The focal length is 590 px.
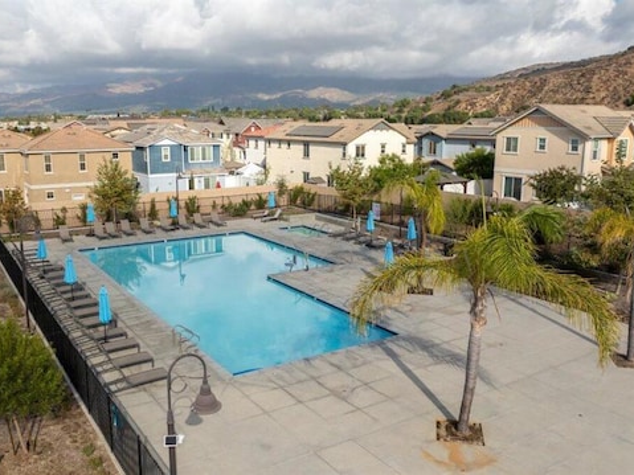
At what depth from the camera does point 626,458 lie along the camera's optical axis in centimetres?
1138

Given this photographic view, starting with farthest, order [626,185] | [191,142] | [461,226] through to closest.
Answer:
[191,142] → [461,226] → [626,185]

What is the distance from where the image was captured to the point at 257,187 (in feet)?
145

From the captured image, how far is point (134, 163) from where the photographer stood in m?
49.2

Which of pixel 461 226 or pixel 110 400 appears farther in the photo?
pixel 461 226

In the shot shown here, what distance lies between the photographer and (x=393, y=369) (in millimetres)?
15337

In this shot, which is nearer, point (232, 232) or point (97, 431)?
point (97, 431)

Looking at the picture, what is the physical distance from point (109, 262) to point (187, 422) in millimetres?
18521

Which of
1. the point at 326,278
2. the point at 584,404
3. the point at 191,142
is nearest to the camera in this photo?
the point at 584,404

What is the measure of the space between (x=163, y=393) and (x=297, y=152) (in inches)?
1711

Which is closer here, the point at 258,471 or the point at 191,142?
the point at 258,471

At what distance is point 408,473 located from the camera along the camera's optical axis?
35.1 feet

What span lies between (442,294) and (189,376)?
1095cm

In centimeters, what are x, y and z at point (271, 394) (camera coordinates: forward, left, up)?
(1377, 106, -370)

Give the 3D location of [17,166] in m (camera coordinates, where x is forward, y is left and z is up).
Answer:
(43.28, 22.62, 5.41)

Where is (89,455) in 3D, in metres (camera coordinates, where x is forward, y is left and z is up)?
(11.19, 4.42, -4.24)

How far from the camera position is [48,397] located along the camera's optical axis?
1072cm

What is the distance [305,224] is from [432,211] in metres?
16.0

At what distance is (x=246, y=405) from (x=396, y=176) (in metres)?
26.3

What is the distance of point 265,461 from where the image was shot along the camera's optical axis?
430 inches

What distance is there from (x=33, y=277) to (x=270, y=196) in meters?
20.2

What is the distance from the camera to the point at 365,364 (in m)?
15.7

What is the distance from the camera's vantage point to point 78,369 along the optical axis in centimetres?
1334
